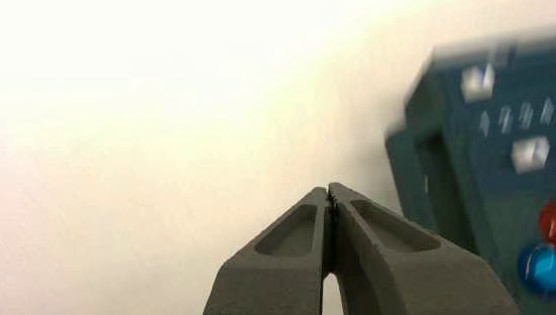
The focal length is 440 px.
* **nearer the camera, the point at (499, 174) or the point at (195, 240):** The point at (499, 174)
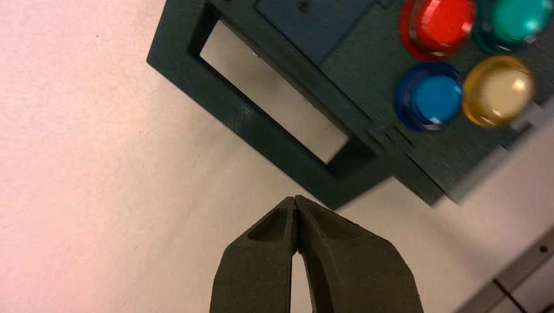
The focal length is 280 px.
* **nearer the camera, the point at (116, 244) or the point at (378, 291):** The point at (378, 291)
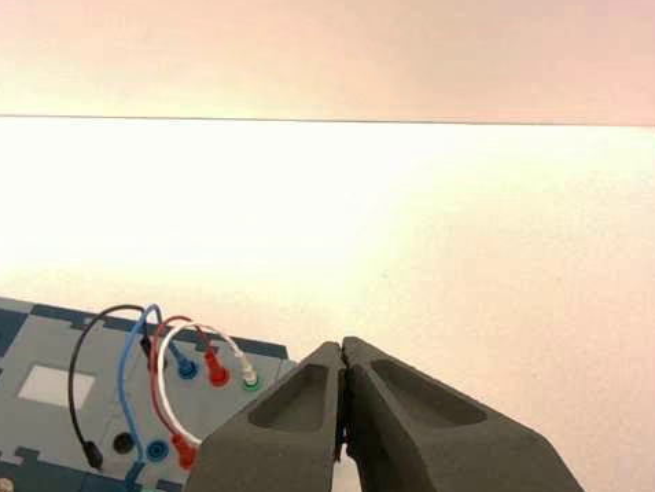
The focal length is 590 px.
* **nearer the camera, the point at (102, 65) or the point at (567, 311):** The point at (567, 311)
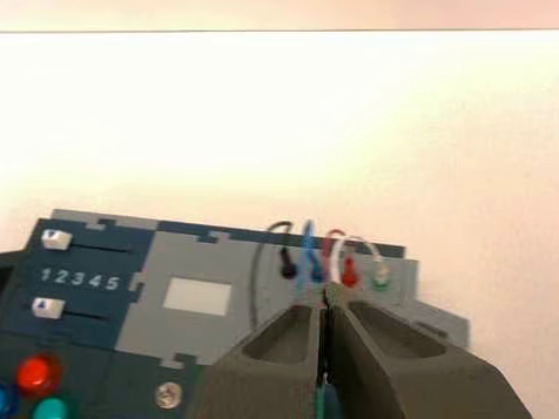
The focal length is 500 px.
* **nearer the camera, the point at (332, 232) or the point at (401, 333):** The point at (401, 333)
